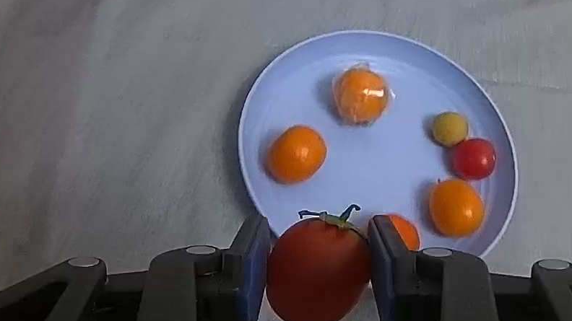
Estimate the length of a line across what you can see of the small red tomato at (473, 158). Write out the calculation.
True size ≈ 3.4 cm
Opposite edges: (449, 161), (496, 157)
Size in pixels = √((496 − 449)² + (161 − 157)²) = 47 px
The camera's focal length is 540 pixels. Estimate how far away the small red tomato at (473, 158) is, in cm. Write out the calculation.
Depth = focal length × true size ÷ size in pixels = 540 × 3.4 ÷ 47 = 39.1 cm
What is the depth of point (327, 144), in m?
0.369
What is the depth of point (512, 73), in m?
0.443
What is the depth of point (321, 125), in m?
0.377
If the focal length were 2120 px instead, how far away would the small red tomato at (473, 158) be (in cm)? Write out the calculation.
Depth = focal length × true size ÷ size in pixels = 2120 × 3.4 ÷ 47 = 153.4 cm
